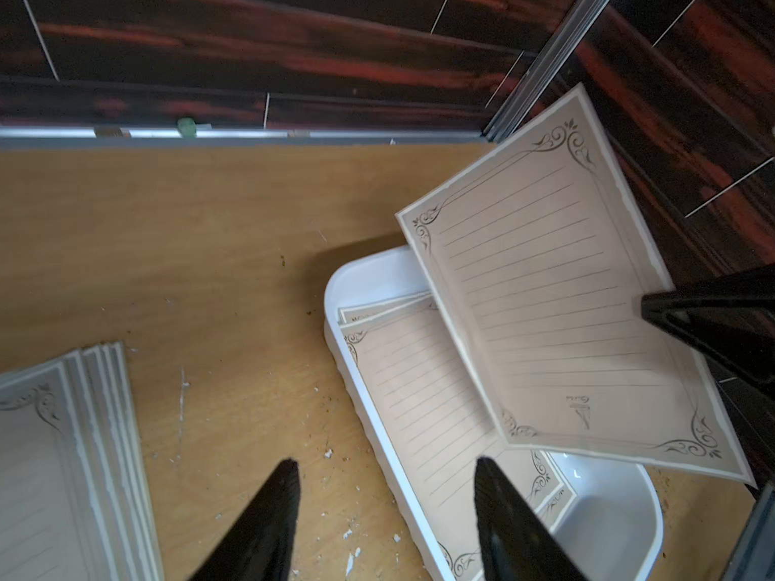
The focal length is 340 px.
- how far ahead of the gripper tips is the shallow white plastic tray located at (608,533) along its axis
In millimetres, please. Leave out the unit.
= 130
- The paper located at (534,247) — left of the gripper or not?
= no
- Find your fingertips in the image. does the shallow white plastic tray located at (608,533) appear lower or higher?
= lower
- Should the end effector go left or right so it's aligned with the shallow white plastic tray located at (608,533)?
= right
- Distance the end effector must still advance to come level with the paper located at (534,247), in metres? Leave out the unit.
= 0.163
